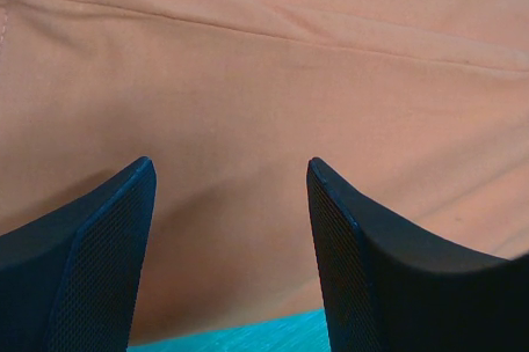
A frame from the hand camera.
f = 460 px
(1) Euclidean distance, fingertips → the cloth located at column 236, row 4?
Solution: approx 0.073 metres
